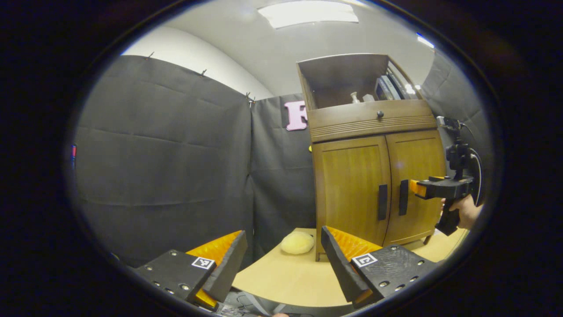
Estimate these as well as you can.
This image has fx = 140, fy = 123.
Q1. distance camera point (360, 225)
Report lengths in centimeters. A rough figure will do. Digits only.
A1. 41

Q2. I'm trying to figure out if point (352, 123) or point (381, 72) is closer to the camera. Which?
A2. point (352, 123)

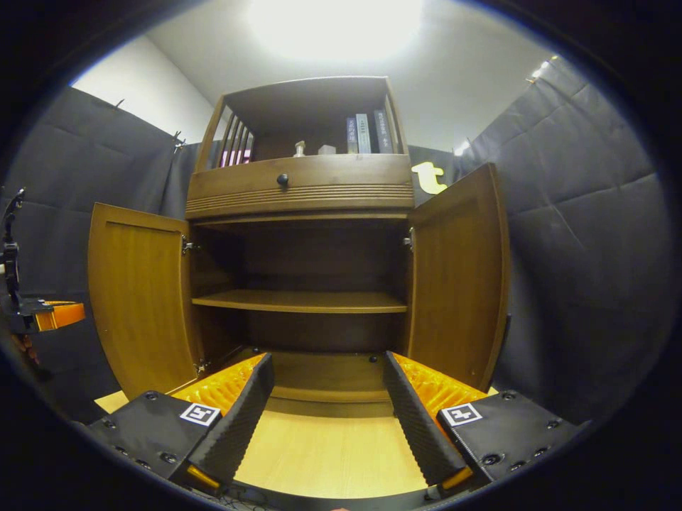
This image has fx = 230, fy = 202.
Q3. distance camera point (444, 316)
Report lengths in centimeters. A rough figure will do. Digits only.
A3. 31

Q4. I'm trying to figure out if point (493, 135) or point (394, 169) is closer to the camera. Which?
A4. point (394, 169)

